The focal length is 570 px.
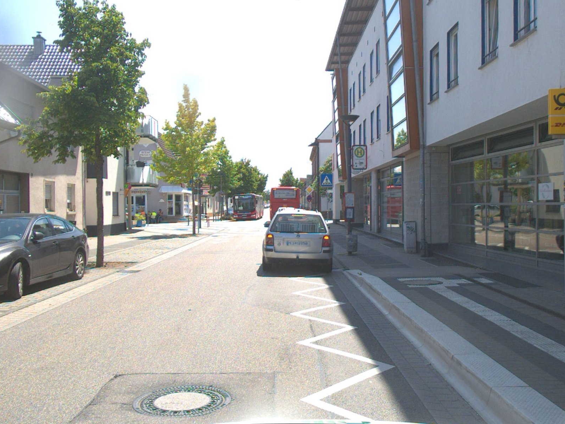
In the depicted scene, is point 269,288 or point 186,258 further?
point 186,258

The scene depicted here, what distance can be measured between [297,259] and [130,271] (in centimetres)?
448

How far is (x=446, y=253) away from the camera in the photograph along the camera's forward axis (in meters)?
16.4

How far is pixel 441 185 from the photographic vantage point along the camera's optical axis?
55.8 feet

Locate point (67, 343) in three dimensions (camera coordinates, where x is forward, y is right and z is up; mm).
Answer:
(6640, -2476, -1441)

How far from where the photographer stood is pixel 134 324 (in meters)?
7.63

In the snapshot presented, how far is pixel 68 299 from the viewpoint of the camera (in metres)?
10.1

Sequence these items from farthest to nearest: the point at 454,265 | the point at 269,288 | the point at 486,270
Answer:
the point at 454,265, the point at 486,270, the point at 269,288

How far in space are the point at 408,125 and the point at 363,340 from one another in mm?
11839

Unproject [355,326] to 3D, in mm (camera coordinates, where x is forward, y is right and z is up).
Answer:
(7440, 947, -1422)

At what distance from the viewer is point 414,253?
17.7 m

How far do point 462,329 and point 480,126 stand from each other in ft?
25.8

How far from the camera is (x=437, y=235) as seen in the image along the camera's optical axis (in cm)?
1703

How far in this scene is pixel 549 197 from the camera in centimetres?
1155

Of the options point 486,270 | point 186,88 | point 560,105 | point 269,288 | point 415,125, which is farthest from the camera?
point 186,88

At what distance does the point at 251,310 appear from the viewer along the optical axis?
333 inches

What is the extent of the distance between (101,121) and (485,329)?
38.6ft

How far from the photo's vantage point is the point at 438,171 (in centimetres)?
1700

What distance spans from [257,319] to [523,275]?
5725 millimetres

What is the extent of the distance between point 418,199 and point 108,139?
965 centimetres

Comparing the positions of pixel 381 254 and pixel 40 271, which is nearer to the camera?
pixel 40 271

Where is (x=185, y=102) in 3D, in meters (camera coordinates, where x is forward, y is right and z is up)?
(33.48, -5.64, 6.09)

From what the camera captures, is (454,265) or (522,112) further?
(454,265)
